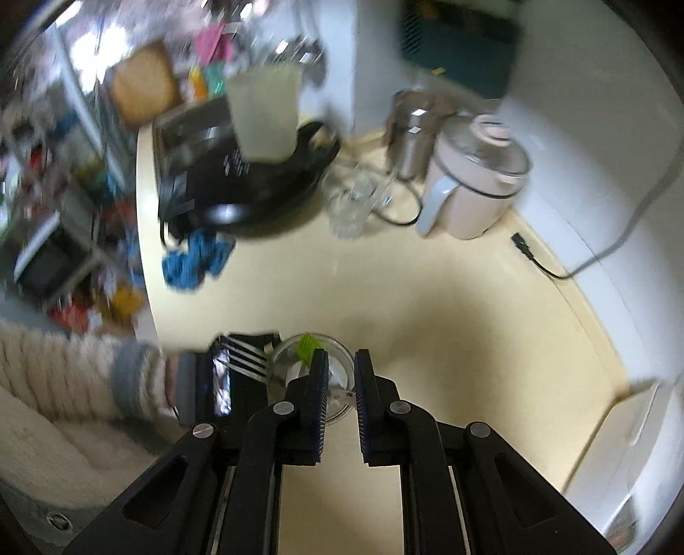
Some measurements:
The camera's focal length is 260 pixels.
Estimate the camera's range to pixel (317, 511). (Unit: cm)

Roughly 27.0 cm.

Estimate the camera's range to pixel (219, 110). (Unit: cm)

Roughly 79.9 cm.

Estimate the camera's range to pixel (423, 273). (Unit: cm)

Roughly 43.8 cm.

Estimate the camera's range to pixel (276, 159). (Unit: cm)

Roughly 43.2 cm.

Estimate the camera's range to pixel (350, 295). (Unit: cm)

Roughly 41.9 cm.

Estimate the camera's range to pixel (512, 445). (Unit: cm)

Roughly 30.2 cm.

